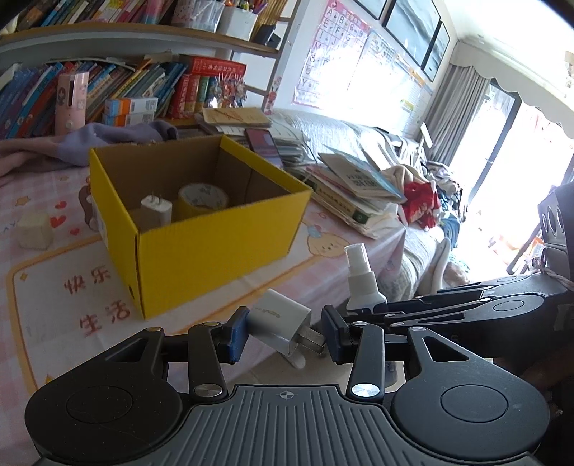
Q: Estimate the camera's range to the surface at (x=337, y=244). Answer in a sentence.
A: The distance from the camera to the surface at (x=337, y=244) is 491 millimeters.
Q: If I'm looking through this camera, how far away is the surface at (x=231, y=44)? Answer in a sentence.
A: From the viewpoint of this photo, the surface at (x=231, y=44) is 609 millimeters away.
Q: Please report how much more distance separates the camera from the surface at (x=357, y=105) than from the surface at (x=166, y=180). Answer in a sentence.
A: From the camera, the surface at (x=357, y=105) is more distant than the surface at (x=166, y=180) by 1319 millimeters.
